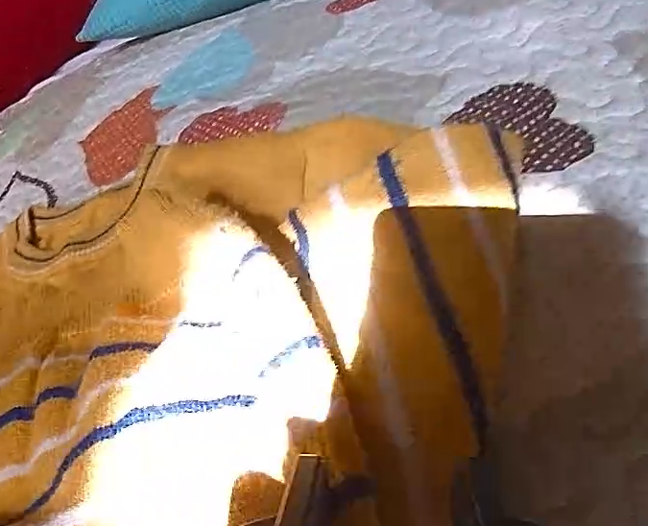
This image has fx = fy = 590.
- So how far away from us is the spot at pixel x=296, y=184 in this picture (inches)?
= 10.0
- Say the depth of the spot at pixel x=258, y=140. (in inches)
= 11.3
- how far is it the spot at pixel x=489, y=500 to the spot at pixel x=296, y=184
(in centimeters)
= 18.2
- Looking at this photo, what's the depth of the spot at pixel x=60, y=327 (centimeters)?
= 22.1
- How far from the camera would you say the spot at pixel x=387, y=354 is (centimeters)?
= 15.2
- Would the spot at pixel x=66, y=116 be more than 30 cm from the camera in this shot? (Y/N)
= Y.
